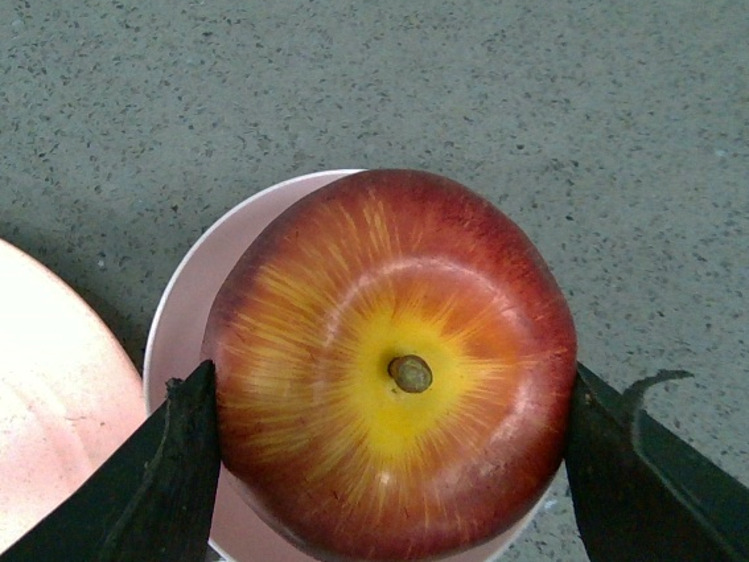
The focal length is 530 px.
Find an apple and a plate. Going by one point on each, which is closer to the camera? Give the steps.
Apple: at (391, 343), depth ≈ 9.0 cm
Plate: at (29, 392), depth ≈ 16.9 cm
Comparison: 9.0 < 16.9
Closer to the camera: apple
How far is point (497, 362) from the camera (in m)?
0.090
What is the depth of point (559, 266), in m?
0.214
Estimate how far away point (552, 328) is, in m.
0.092
